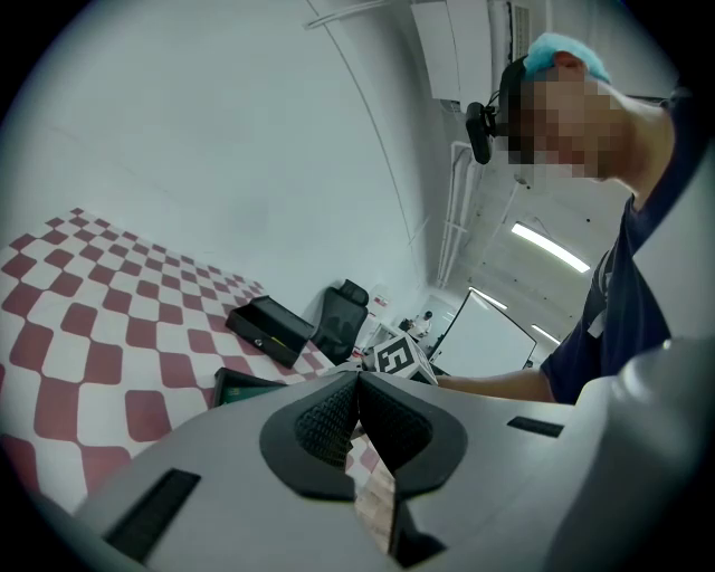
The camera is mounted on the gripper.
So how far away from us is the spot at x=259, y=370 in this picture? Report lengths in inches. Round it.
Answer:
The distance from the camera to the spot at x=259, y=370 is 14 inches.
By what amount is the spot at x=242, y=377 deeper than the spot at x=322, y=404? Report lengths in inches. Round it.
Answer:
The depth gap between the spot at x=322, y=404 and the farther spot at x=242, y=377 is 6 inches.
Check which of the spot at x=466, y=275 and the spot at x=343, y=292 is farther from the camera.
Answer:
Of the spot at x=466, y=275 and the spot at x=343, y=292, the one with the larger depth is the spot at x=466, y=275.
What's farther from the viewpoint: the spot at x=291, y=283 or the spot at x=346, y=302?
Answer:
Seen from the camera, of the spot at x=291, y=283 and the spot at x=346, y=302 the further one is the spot at x=346, y=302.
